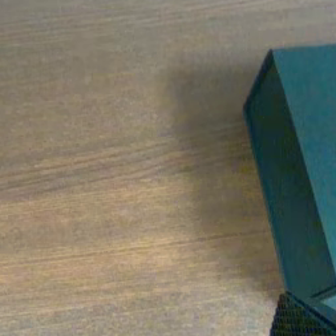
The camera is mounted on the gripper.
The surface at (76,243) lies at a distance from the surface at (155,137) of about 12.2cm.
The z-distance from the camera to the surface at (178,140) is 40.1cm.
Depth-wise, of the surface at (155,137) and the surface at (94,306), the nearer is the surface at (94,306).
